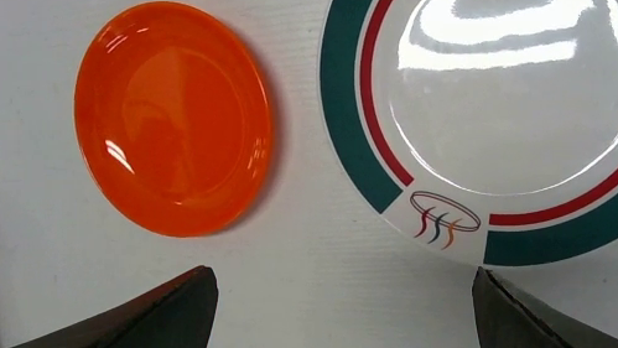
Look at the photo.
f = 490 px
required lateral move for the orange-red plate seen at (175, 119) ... Left.
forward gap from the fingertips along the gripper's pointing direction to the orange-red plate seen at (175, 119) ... 179 mm.
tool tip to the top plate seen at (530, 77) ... 168 mm.
